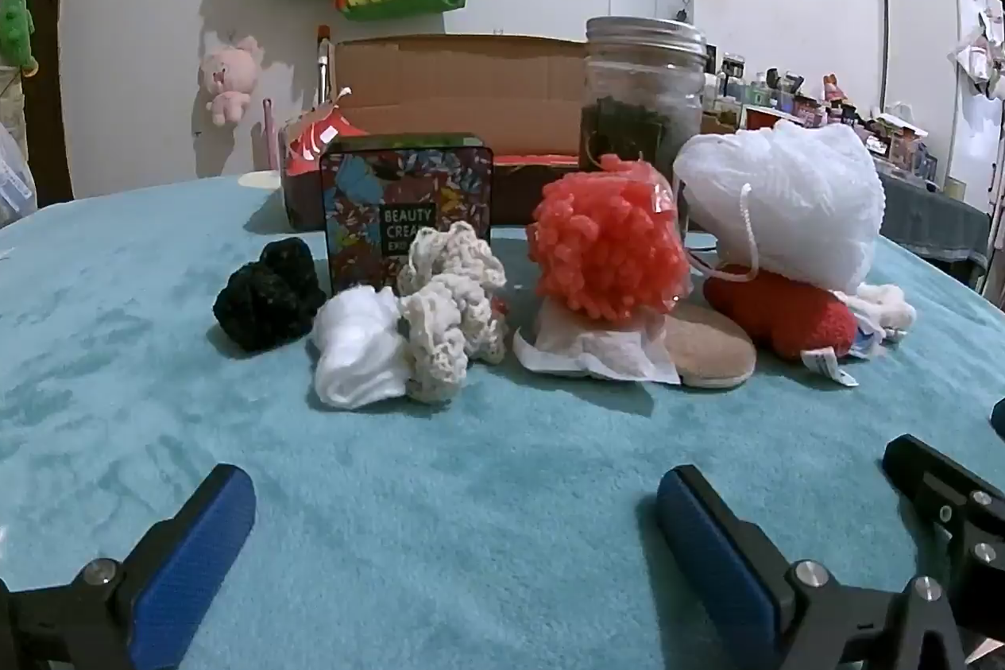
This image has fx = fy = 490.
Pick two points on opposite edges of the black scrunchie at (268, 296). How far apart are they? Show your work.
Real size ~ 3.2 cm
Opposite edges: (252, 261), (287, 342)
Size in pixels = sqrt((287 - 252)**2 + (342 - 261)**2) = 88 px
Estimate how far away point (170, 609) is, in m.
0.064
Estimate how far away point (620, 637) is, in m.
0.077
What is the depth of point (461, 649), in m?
0.077
